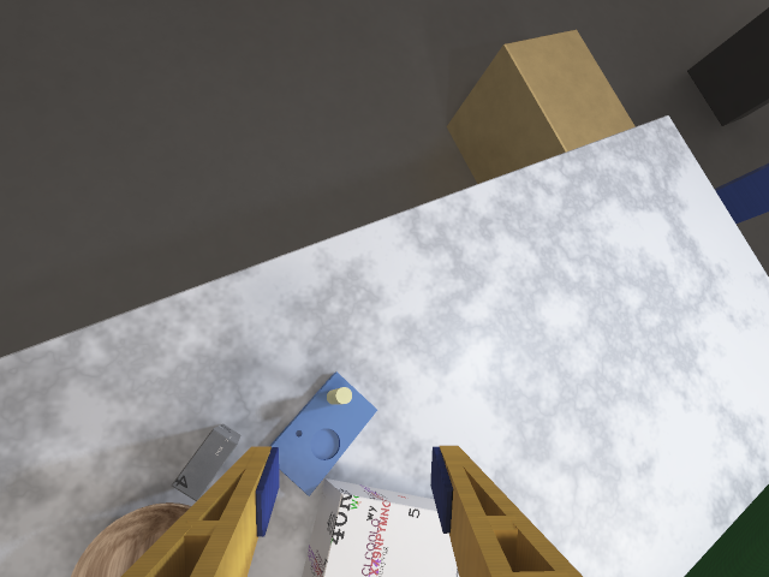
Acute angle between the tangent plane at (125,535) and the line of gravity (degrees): 34°
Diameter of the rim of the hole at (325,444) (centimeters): 3.0 centimeters
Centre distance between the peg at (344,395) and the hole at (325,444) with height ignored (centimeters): 4.7 centimeters
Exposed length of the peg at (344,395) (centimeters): 5.2 centimeters
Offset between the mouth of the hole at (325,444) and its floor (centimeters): 0.6 centimeters
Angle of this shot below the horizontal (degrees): 67°
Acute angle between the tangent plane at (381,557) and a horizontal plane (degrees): 0°
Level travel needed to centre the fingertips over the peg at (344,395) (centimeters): 6.3 centimeters
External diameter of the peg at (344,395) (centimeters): 1.5 centimeters
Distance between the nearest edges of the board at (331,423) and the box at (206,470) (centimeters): 2.8 centimeters
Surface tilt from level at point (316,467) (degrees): 1°
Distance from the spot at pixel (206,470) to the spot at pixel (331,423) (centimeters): 15.6 centimeters
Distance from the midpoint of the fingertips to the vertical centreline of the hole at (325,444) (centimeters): 5.5 centimeters
